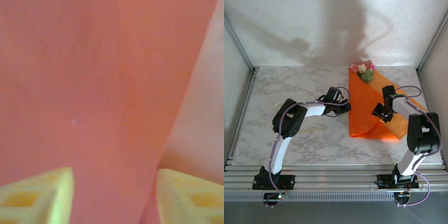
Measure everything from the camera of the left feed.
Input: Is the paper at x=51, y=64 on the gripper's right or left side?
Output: left
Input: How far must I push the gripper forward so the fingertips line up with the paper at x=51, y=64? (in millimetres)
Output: 49
